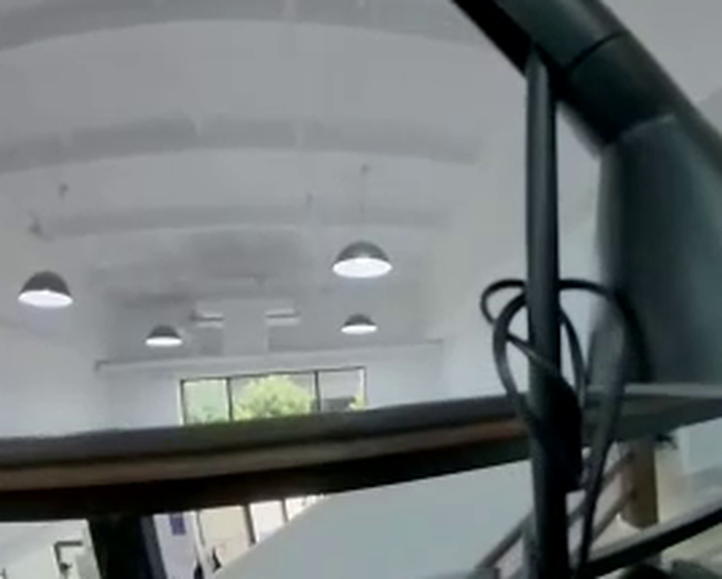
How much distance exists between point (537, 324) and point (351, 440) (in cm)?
29.9

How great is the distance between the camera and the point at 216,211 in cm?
570.9

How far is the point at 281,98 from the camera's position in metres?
4.165

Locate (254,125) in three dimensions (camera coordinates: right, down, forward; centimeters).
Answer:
(-114.4, -164.1, 449.9)

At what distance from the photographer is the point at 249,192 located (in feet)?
17.776

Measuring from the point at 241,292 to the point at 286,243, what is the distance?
1431 millimetres

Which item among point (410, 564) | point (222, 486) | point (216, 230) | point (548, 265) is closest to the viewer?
point (548, 265)

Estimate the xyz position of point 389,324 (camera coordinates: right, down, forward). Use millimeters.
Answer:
(459, 587, 7227)

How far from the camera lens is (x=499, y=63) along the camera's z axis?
3.540 metres

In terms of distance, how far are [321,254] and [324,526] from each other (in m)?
5.045

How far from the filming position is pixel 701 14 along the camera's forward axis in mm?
1406

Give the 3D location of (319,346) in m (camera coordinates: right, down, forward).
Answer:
(-0.705, 0.916, 7.217)

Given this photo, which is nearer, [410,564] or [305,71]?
[410,564]

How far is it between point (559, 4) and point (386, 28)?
385.5 centimetres

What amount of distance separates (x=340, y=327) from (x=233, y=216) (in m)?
2.479

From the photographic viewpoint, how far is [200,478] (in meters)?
0.387

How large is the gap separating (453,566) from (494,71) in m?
4.000

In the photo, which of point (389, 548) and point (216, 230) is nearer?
point (389, 548)

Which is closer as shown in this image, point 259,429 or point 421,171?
point 259,429

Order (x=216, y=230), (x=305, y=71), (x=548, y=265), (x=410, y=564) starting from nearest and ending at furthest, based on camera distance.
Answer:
(x=548, y=265) → (x=410, y=564) → (x=305, y=71) → (x=216, y=230)

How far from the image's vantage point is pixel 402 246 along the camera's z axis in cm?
650.5

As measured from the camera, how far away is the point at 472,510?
1902 mm

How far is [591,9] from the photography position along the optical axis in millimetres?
142
